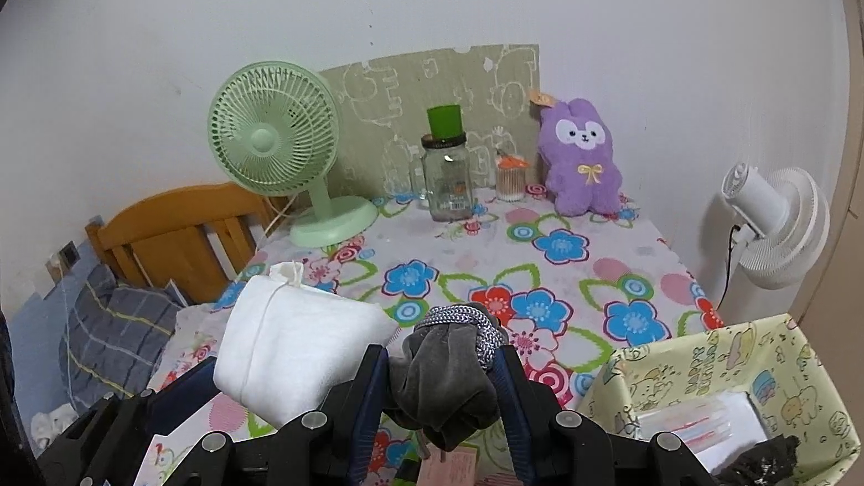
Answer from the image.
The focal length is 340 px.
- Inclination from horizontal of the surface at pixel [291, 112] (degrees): 88°
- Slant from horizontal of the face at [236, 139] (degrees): 87°
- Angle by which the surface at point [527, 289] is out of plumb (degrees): 90°
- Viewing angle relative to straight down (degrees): 59°
